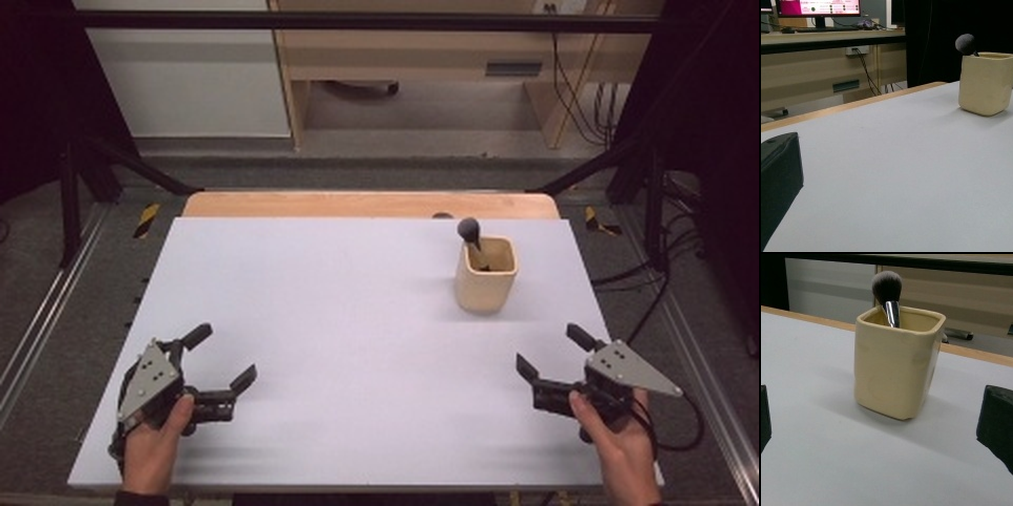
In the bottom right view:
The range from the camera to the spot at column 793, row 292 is 171.3 cm.
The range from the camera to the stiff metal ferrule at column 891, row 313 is 26.2 cm.
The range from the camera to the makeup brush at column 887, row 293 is 25.8 cm.
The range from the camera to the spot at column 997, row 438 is 8.0 cm.
